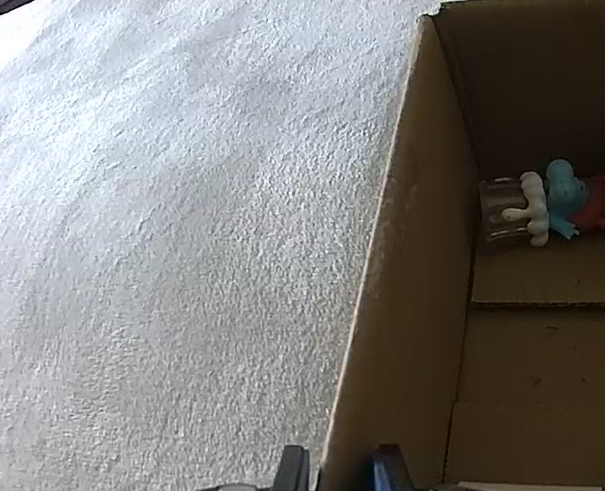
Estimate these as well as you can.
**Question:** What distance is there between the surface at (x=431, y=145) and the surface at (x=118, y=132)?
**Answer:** 31.4 cm

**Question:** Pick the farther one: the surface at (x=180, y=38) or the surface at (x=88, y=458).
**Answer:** The surface at (x=180, y=38)

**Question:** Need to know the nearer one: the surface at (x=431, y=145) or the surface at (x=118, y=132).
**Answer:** The surface at (x=431, y=145)

